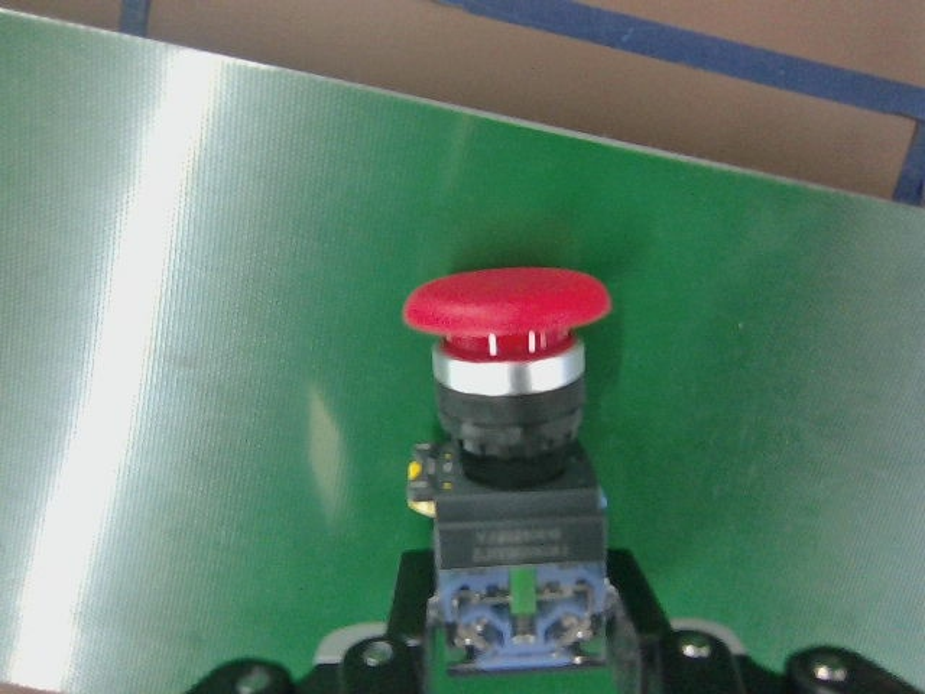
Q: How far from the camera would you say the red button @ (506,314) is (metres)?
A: ~0.124 metres
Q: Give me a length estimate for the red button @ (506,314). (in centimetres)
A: ~4.0 centimetres
